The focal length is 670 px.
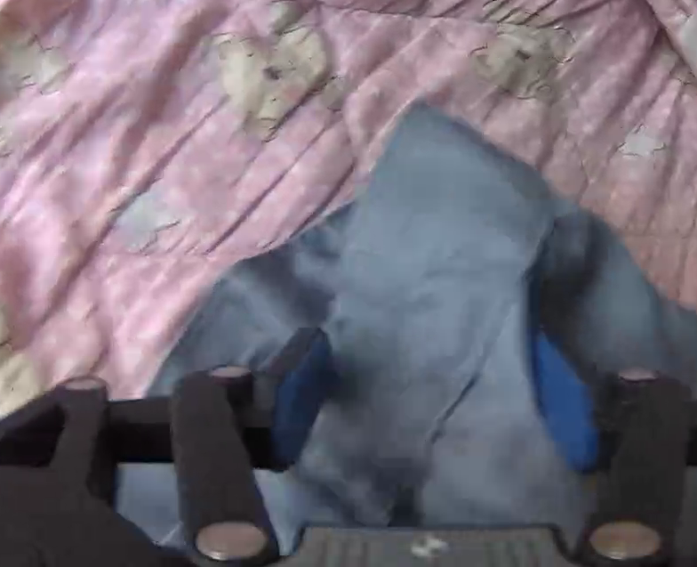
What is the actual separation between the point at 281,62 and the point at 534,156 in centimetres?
12.7

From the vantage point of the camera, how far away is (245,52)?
268mm

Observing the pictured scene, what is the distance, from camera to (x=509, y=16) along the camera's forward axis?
30.6 centimetres

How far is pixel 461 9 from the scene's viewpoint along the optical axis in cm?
29.9

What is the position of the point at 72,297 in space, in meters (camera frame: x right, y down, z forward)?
(-0.096, 0.007, 0.219)

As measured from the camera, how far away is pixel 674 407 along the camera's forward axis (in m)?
0.09

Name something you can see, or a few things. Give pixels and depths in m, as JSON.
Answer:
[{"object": "pink bear-print bedsheet", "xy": [89, 86], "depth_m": 0.241}, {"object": "pink teddy-bear bedsheet", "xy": [267, 15], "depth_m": 0.272}]

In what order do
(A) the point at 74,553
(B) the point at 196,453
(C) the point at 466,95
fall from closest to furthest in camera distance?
(A) the point at 74,553 < (B) the point at 196,453 < (C) the point at 466,95

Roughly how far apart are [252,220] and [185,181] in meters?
0.03

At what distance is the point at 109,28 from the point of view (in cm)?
24.9

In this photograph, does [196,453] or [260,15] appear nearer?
[196,453]

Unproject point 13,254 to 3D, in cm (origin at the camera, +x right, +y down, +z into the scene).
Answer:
(-11.7, -0.7, 21.3)

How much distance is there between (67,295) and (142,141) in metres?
0.07

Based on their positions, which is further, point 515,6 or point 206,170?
point 515,6

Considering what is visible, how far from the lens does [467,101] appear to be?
0.30 m

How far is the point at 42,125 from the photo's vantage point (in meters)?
0.23

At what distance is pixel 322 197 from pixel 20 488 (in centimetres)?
20.7

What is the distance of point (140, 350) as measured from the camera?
0.22 m
